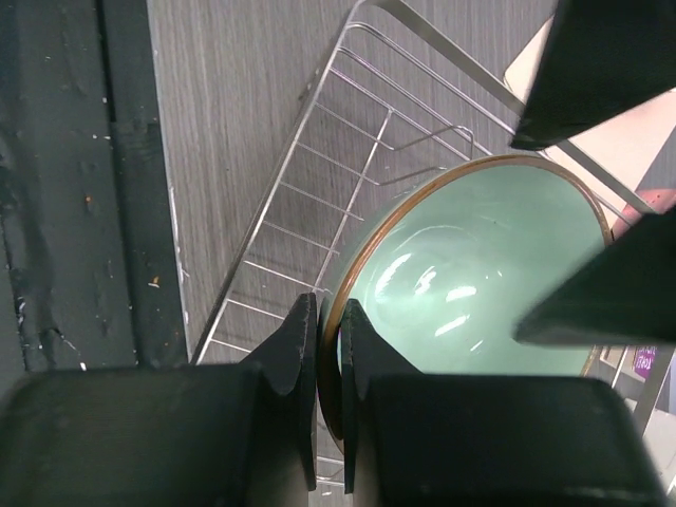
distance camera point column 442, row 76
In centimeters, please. 37.0 centimeters, roughly.
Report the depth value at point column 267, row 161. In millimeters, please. 301 millimeters.
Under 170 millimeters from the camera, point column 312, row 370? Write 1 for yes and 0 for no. 1
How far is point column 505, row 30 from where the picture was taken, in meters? Looks like 0.400 meters.
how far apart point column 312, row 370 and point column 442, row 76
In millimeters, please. About 349 millimeters.
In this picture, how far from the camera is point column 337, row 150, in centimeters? 32.7 centimeters from the camera.
